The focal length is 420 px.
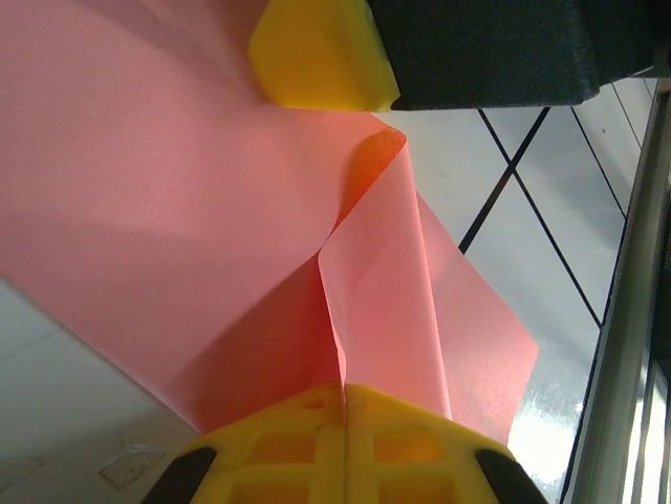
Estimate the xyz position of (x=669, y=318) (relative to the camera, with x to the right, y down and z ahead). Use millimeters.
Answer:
(210, 40, 257)

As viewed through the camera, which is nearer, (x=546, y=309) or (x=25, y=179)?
(x=25, y=179)

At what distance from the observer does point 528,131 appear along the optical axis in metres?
0.202

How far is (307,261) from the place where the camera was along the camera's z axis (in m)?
0.105

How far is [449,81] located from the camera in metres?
0.074

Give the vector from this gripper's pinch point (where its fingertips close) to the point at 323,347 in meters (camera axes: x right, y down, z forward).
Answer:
(-0.004, -0.011, 0.009)

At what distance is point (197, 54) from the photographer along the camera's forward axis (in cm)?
9.7

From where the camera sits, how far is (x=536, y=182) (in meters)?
0.196

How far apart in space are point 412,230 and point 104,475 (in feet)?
0.312

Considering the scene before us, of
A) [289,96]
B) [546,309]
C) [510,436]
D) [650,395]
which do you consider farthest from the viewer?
[650,395]

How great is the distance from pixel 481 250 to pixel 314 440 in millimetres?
109

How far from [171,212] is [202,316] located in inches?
0.89

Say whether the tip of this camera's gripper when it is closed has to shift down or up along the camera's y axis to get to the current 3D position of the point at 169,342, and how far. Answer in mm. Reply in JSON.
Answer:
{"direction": "up", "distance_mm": 17}

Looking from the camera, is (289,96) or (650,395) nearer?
(289,96)

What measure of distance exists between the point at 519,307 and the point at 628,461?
0.111m

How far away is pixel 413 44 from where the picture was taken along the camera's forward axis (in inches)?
2.82

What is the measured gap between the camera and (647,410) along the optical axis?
0.747 feet

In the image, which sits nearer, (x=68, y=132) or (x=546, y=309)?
(x=68, y=132)

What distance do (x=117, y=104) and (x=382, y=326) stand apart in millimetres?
81

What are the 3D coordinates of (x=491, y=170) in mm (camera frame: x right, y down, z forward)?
(65, -35, 172)

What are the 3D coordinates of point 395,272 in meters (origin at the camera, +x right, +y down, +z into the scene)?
(0.018, 0.005, 0.119)

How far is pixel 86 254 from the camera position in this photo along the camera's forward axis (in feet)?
0.247

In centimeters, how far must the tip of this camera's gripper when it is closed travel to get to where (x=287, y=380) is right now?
1.3

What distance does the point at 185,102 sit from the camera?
3.67 inches

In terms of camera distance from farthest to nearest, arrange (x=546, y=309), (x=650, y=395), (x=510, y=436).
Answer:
(x=650, y=395) > (x=546, y=309) > (x=510, y=436)

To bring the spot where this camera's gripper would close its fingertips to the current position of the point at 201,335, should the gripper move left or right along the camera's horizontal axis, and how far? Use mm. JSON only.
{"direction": "left", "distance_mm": 29}

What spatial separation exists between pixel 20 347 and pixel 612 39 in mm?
115
